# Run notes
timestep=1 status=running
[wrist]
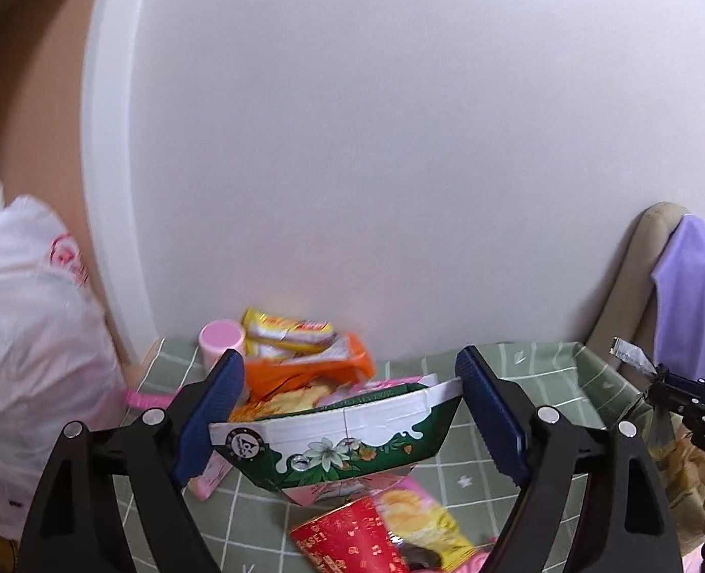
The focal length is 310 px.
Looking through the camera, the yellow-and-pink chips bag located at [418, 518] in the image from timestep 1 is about 199 mm away.
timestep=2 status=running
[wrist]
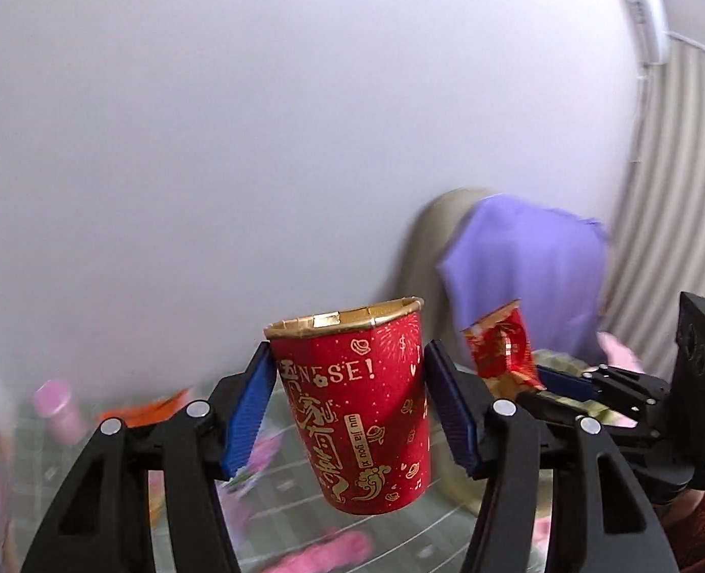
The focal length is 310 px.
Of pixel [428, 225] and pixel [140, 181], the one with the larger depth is pixel [428, 225].
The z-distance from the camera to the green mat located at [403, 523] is 273 mm.
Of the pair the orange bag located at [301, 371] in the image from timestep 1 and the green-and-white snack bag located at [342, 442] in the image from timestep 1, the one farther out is the orange bag.
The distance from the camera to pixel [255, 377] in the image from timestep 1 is 258 mm.
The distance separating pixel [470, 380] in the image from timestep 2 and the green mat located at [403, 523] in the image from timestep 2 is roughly 300 mm.
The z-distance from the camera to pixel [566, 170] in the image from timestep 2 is 660 mm.
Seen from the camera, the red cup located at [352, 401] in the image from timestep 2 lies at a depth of 96 mm.
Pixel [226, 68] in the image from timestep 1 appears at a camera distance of 203 mm.
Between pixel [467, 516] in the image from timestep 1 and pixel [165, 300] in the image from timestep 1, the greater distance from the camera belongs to pixel [165, 300] in the image from timestep 1.
